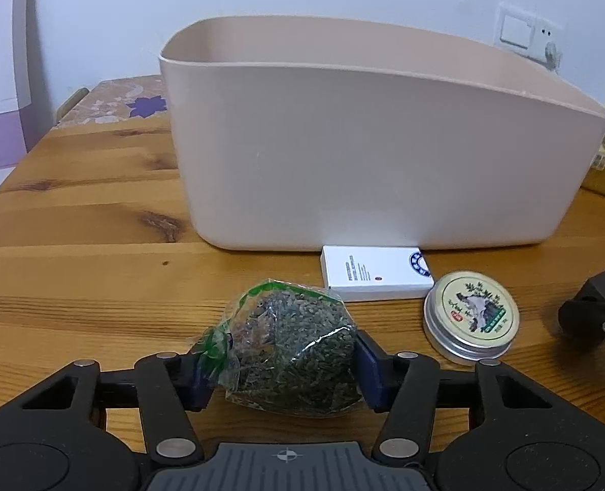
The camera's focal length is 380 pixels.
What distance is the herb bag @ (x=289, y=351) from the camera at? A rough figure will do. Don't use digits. one hundred twenty-seven millimetres
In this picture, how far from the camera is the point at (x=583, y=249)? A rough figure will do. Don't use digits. two hundred sixty-four millimetres
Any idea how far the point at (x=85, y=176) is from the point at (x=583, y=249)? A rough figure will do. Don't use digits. four hundred forty-six millimetres
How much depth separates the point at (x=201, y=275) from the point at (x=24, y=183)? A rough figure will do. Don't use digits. sixty-nine millimetres
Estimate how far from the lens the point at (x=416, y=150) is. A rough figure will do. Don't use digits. one hundred seventy-six millimetres
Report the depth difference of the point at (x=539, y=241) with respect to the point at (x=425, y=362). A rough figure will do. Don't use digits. one hundred fifty-one millimetres
